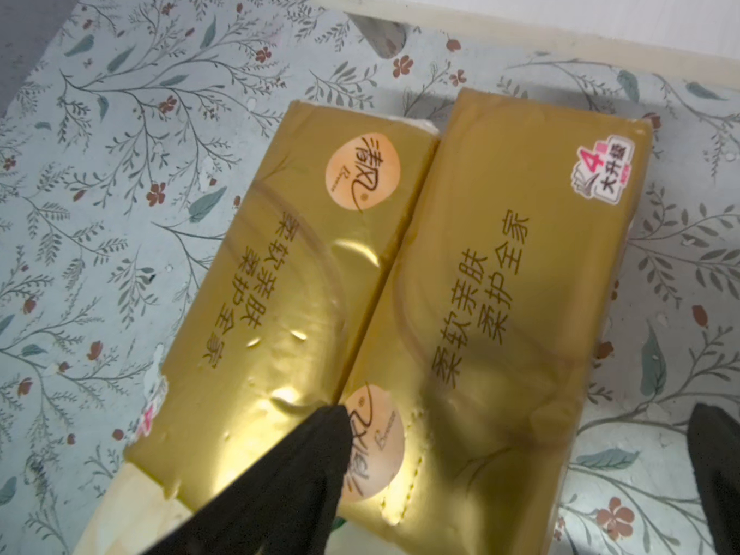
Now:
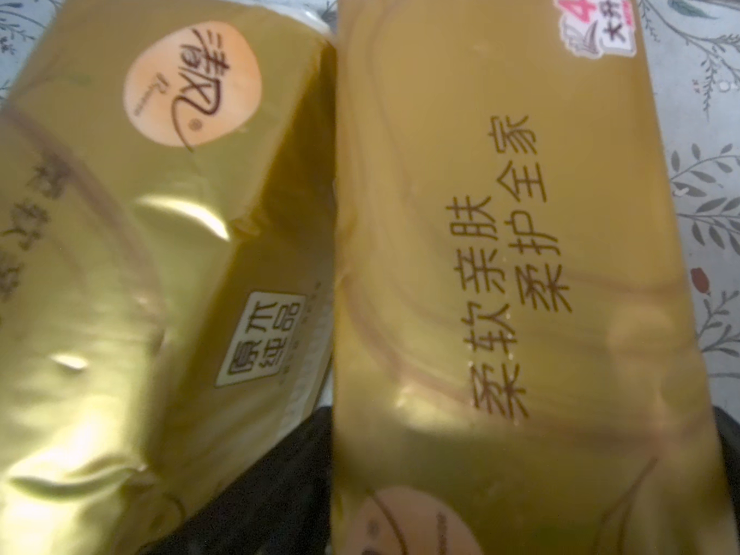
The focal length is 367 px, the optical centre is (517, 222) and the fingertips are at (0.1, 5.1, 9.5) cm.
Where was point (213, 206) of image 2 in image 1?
[371, 246]
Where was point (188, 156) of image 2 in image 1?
[359, 215]
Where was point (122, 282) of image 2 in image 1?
[324, 290]
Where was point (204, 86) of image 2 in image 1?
[369, 173]
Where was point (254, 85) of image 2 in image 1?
[396, 172]
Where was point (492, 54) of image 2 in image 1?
[526, 170]
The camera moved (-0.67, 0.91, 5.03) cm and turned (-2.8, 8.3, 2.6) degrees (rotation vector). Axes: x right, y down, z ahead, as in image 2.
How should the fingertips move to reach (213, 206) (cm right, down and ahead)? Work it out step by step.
Same point in image 1: (371, 246)
Lens distortion: small
Without the rotation = (371, 246) rotated by (2.8, -8.3, -2.6) degrees = (307, 237)
Parallax in x = 307 - 213 = 94 px
Pixels from centre = 307 - 517 = -210 px
Depth = (focal length * move right - pixels from centre * move ahead) / parallax = (367 * (-0.67) - (-210) * 5.03) / 94 = (-245.89 - (-1056.3)) / 94 = 810.41 / 94 = 8.6 cm
Right of the camera = (x - centre x) * depth / focal length = (213 - 517) * 8.6 / 367 = -7.1 cm
Down from the camera = (y - centre y) * depth / focal length = (206 - 222) * 8.6 / 367 = -0.4 cm
Offset = (right, down, depth) - fingertips = (-7.1, -0.4, 8.6) - (0.1, 5.1, 9.5) = (-7.2, -5.5, -0.9) cm
Between the fingers? no
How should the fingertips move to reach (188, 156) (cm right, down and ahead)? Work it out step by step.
Same point in image 1: (359, 215)
Lens distortion: small
Without the rotation = (359, 215) rotated by (2.8, -8.3, -2.6) degrees = (290, 205)
Parallax in x = 290 - 188 = 102 px
Pixels from centre = 290 - 517 = -227 px
Depth = (focal length * move right - pixels from centre * move ahead) / parallax = (367 * (-0.67) - (-227) * 5.03) / 102 = (-245.89 - (-1141.81)) / 102 = 895.92 / 102 = 8.8 cm
Right of the camera = (x - centre x) * depth / focal length = (188 - 517) * 8.8 / 367 = -7.9 cm
Down from the camera = (y - centre y) * depth / focal length = (156 - 222) * 8.8 / 367 = -1.6 cm
Offset = (right, down, depth) - fingertips = (-7.9, -1.6, 8.8) - (0.1, 5.1, 9.5) = (-8.0, -6.7, -0.7) cm
Between the fingers? no
